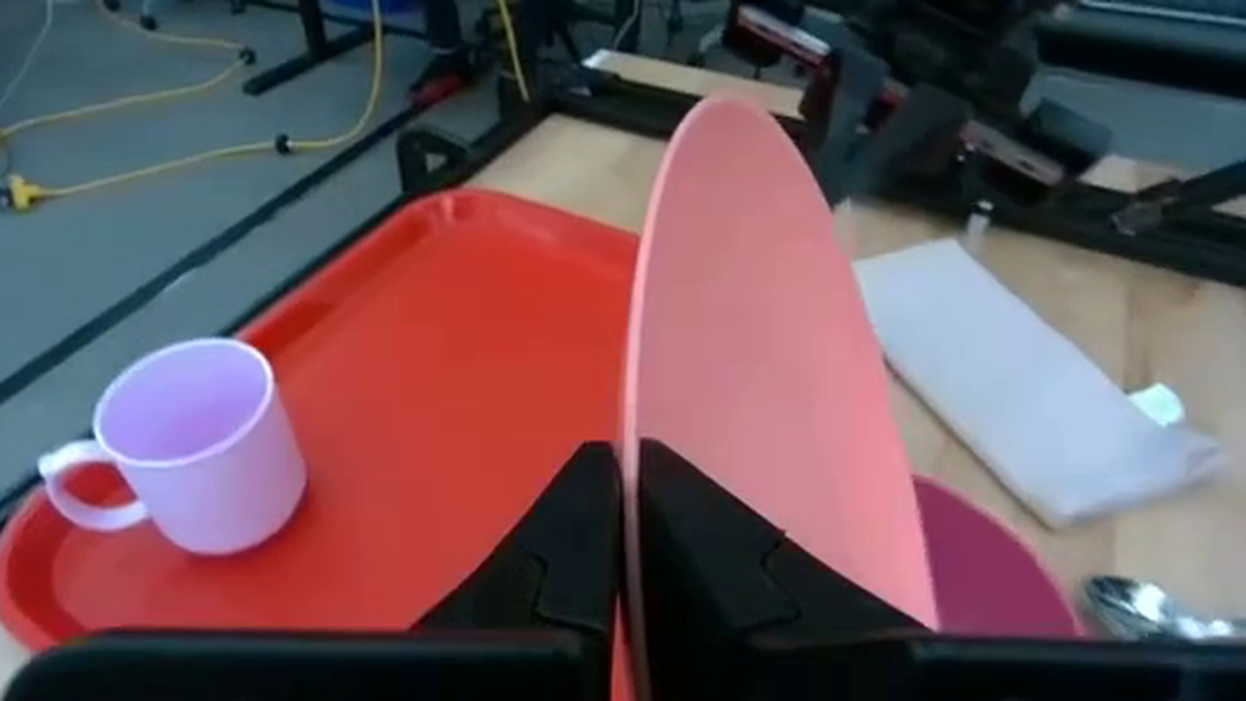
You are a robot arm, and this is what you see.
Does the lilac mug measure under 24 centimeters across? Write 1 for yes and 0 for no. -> 1
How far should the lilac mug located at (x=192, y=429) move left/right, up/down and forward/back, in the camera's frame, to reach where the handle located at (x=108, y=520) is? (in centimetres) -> 4.3 left; 4.8 down; 0.6 back
